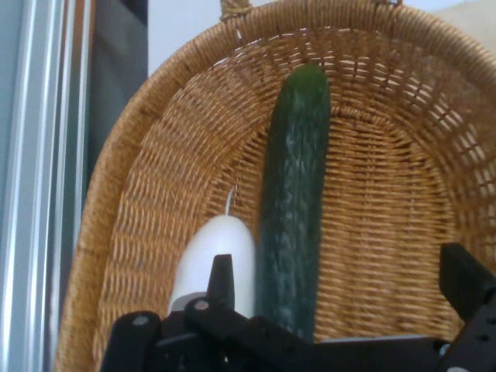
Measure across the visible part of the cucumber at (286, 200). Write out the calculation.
Physical size ~ 3.5 cm
Opposite edges: (261, 198), (321, 203)
Size in pixels = sqrt((321 - 261)**2 + (203 - 198)**2) = 60 px
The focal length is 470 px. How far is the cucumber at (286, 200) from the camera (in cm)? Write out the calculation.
Depth = focal length * physical size / size in pixels = 470 * 3.5 / 60 = 27.4 cm
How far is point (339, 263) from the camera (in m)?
0.30
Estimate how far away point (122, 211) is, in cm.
30.0
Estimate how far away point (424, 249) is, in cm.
28.3
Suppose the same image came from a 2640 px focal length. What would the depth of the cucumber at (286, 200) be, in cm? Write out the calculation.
Depth = focal length * physical size / size in pixels = 2640 * 3.5 / 60 = 154.0 cm
